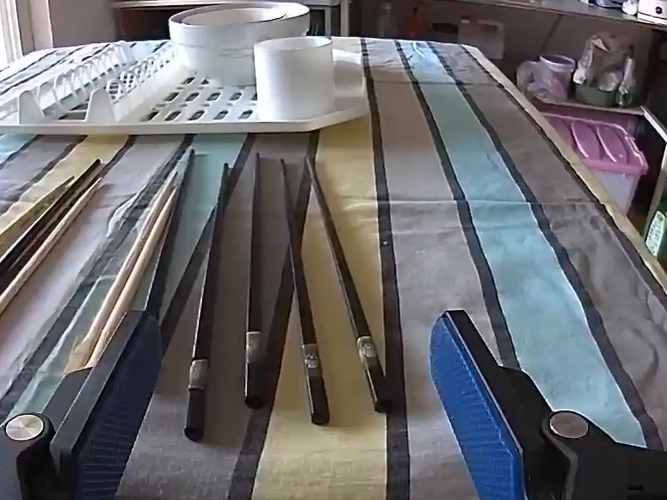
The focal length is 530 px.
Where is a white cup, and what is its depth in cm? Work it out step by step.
Pixel: (293, 66)
Opposite edges: (255, 82), (334, 75)
Span in the image = sqrt((334 - 255)^2 + (82 - 75)^2) = 79 px
Real span: about 6.6 cm
Depth = focal length * real span / span in the image = 530 * 6.6 / 79 = 44.3 cm
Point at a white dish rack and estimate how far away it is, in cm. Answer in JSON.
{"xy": [101, 101], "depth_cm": 45.0}
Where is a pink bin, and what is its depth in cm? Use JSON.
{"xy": [608, 148], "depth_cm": 134.9}
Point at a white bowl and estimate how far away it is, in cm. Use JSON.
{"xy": [216, 39], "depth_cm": 50.5}
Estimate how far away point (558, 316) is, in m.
0.232
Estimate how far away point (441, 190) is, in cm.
35.1
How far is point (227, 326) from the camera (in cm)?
23.5
